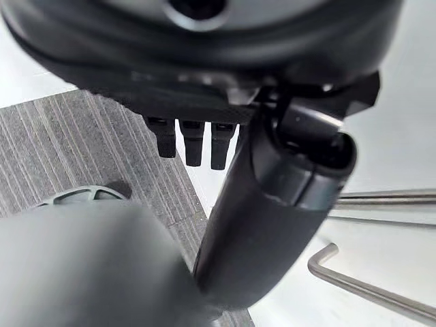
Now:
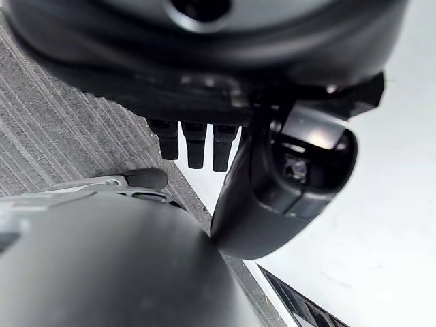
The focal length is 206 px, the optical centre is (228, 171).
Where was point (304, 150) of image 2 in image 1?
moved
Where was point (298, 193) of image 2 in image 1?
moved
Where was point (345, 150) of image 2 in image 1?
on the gripper
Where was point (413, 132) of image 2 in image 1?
out of view
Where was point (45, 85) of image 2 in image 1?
[116, 146]
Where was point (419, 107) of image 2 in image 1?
out of view
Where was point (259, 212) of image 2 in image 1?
on the gripper
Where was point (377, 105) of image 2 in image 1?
on the gripper
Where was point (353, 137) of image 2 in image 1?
on the gripper
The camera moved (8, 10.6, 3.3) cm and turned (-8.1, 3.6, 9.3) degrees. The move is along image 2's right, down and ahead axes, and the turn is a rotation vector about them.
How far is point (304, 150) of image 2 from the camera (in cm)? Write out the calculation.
Match in image 1: it moved, so can't triangulate
Depth by eye ≈ 6.4 cm
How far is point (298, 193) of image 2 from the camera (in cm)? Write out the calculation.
Match in image 1: it moved, so can't triangulate
Depth by eye ≈ 5.8 cm
